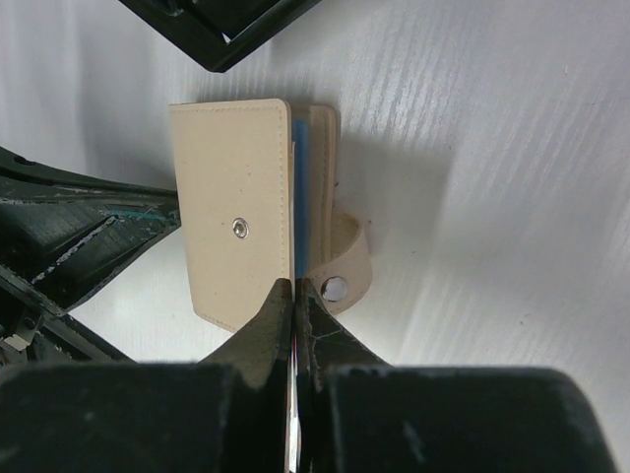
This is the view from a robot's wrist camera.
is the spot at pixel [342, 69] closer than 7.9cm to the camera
No.
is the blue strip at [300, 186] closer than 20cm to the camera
Yes.
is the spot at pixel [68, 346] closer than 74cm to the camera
Yes.
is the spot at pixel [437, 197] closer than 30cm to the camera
Yes.
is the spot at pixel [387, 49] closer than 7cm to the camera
No.
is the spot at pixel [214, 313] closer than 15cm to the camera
No.
